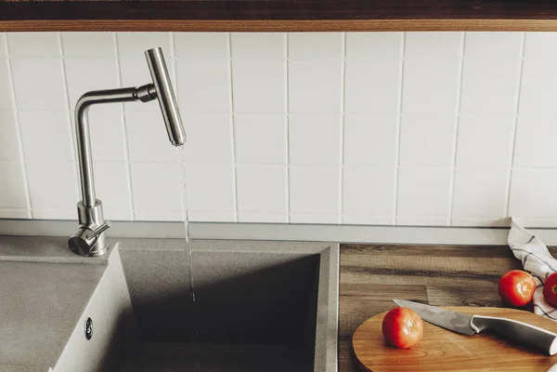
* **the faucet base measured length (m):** 0.1
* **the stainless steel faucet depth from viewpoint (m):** 1.6
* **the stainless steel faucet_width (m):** 0.2
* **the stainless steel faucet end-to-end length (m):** 0.4
